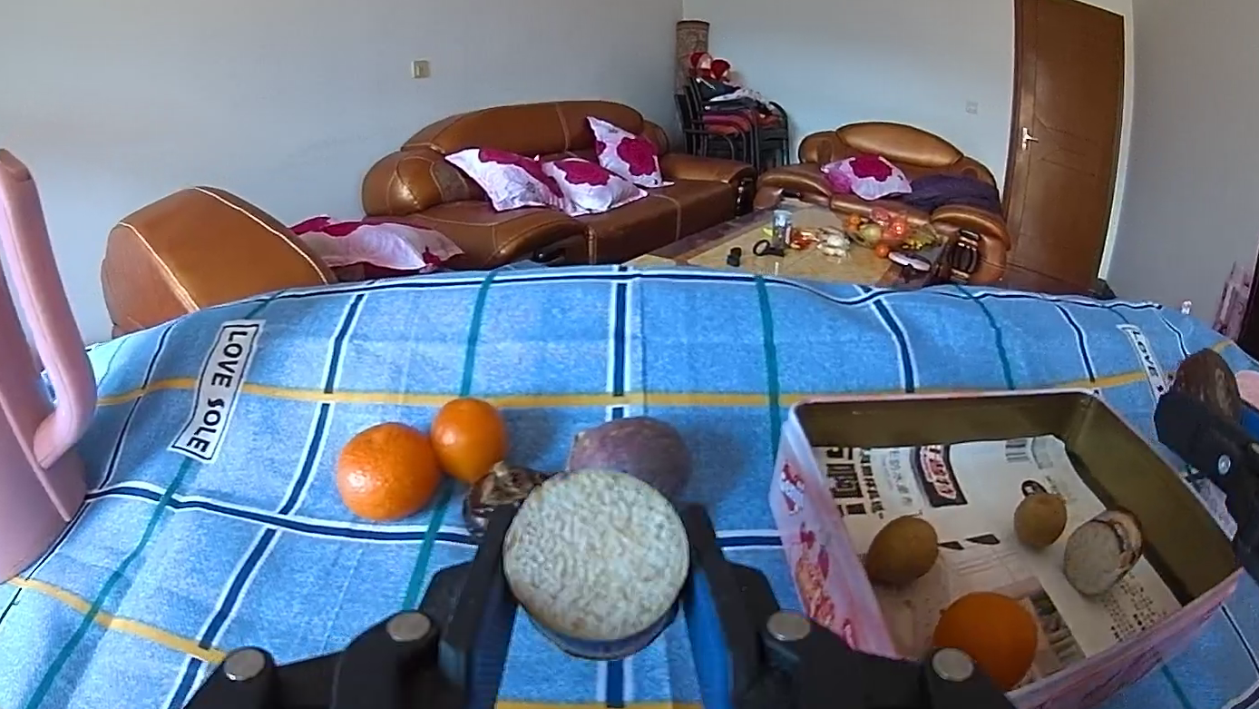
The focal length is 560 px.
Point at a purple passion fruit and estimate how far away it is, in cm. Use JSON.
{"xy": [629, 453], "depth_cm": 20.8}
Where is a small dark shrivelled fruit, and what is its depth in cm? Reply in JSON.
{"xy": [506, 487], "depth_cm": 22.0}
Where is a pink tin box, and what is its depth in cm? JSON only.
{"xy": [824, 578], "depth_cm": 16.6}
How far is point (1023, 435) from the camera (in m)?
0.241
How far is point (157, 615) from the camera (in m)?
0.163
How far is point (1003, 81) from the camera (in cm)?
266.9
